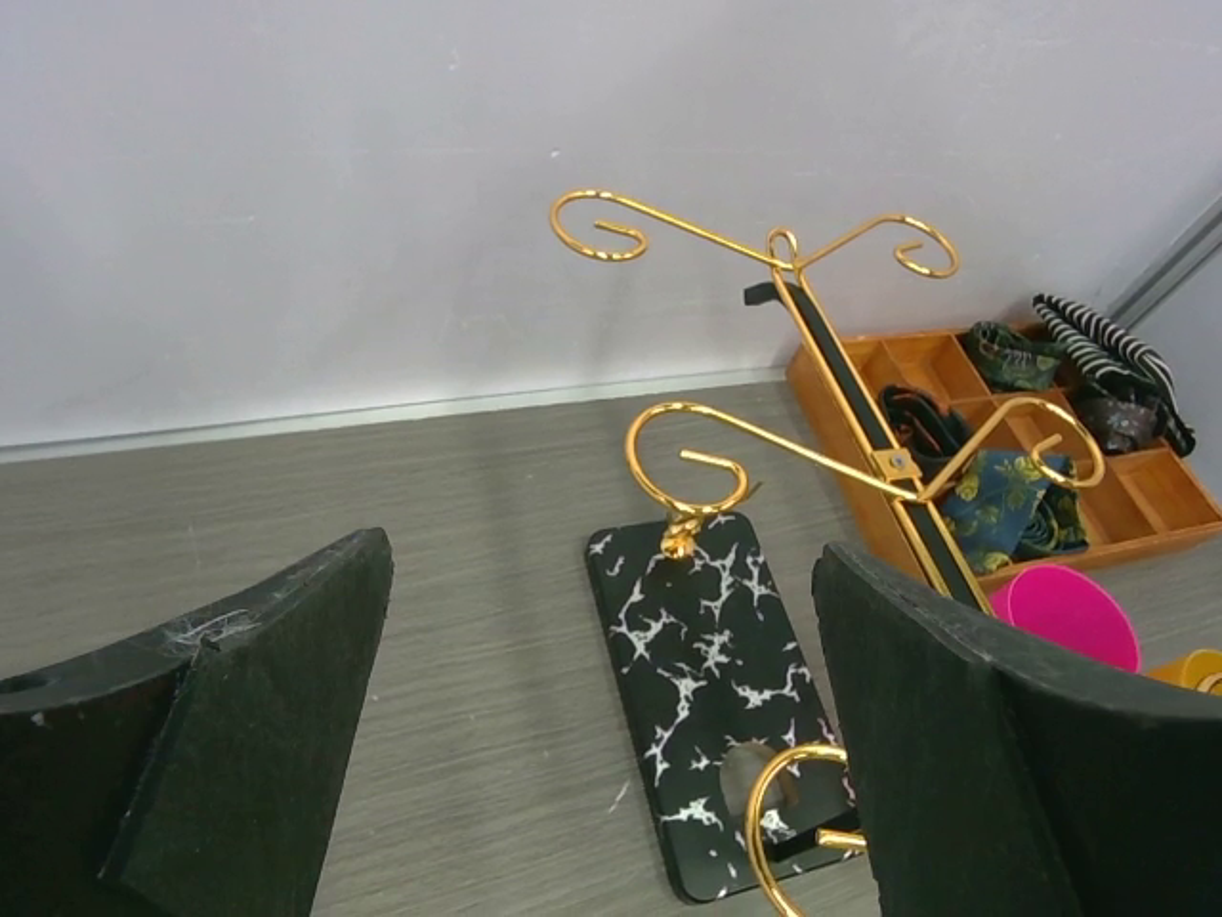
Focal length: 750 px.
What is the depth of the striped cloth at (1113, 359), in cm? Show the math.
Real size ≈ 17.0 cm
Edges: (1036, 299), (1177, 410)
Size in pixels = sqrt((1177 - 1036)^2 + (410 - 299)^2) = 179 px
Depth = focal length * real size / size in pixels = 750 * 17.0 / 179 = 71.2 cm
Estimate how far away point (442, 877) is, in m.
0.452
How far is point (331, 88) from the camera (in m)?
0.417
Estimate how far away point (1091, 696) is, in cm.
7.1
